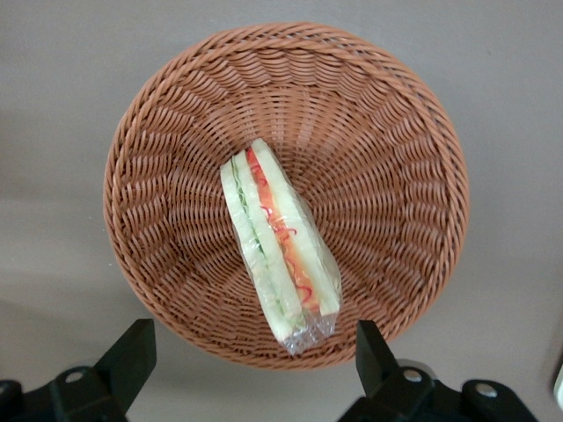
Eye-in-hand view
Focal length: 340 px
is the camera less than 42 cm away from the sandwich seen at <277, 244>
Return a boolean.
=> True
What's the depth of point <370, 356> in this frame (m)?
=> 0.121
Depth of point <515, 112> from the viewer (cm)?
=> 29.5
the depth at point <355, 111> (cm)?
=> 28.8
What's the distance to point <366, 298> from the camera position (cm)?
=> 33.1
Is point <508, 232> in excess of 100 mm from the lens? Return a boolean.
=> True
